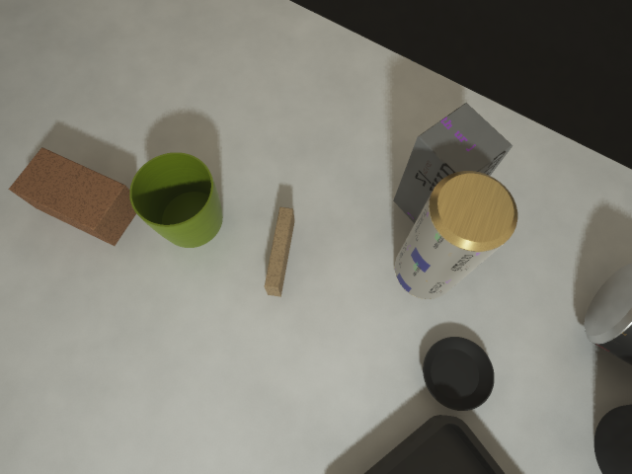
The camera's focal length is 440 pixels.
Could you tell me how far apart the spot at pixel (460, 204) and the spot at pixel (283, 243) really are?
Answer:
15.4 centimetres
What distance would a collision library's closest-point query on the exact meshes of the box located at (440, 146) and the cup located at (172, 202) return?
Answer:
15.4 centimetres
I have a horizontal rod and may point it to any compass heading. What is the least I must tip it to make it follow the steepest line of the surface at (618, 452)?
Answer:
87°
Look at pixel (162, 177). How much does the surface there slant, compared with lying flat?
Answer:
86°
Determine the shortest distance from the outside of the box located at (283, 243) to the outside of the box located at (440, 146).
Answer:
9.3 centimetres
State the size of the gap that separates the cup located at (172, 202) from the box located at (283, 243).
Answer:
5.1 centimetres
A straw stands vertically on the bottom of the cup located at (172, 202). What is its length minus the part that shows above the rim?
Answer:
5.9 centimetres
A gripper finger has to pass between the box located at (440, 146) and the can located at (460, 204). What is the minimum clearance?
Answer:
0.4 centimetres
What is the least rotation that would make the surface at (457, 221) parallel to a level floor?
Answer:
0°
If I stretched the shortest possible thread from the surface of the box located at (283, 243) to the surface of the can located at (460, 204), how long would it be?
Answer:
9.3 centimetres
